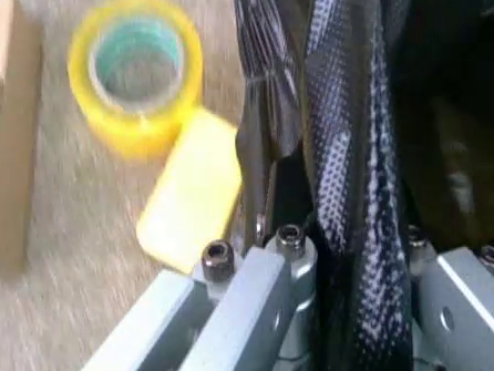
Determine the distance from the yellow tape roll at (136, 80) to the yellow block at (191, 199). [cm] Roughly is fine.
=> ~13 centimeters
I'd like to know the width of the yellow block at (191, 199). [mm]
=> ~71 millimeters
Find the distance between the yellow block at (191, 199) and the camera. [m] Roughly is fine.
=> ~0.31 meters
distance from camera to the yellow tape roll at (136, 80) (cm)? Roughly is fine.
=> ~37 centimeters
